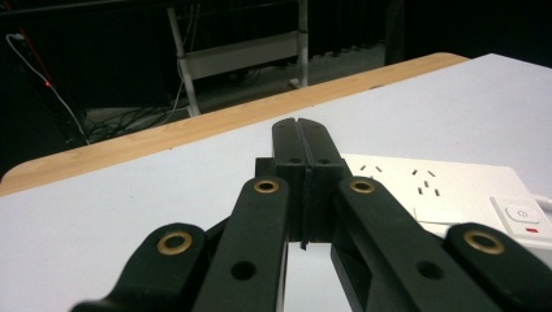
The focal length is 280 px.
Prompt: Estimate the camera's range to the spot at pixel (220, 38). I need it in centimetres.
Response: 194.4 cm

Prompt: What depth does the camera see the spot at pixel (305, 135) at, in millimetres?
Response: 108 mm

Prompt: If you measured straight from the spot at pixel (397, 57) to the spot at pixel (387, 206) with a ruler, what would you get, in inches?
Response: 62.7 in

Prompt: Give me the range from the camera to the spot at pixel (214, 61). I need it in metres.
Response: 1.624 m

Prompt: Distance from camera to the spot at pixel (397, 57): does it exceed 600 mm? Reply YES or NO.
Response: YES

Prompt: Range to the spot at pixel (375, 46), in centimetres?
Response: 272.0 cm

